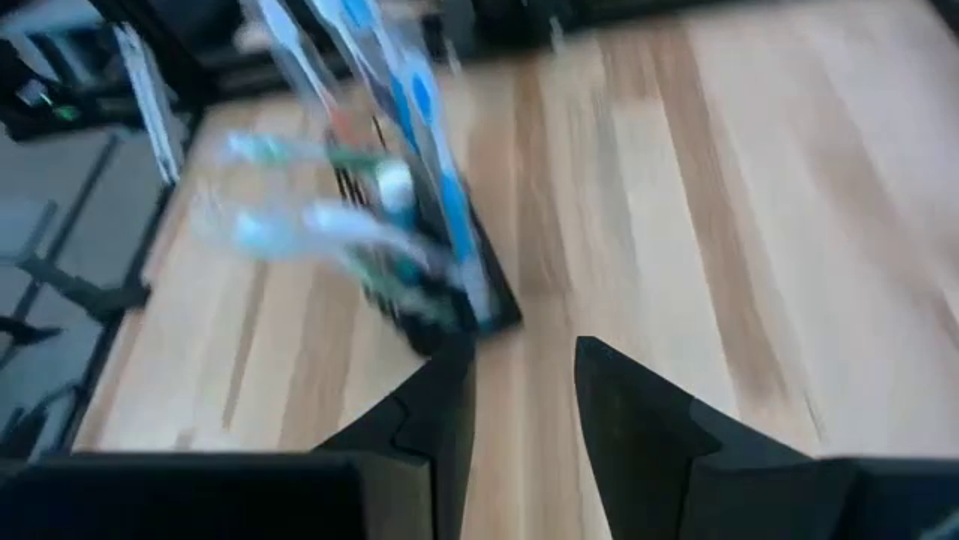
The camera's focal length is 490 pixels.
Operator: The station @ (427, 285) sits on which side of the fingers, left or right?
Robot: left
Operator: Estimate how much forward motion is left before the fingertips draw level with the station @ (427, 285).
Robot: 0.181 meters
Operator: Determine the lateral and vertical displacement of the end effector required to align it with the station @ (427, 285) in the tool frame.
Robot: left 0.043 meters, then down 0.058 meters
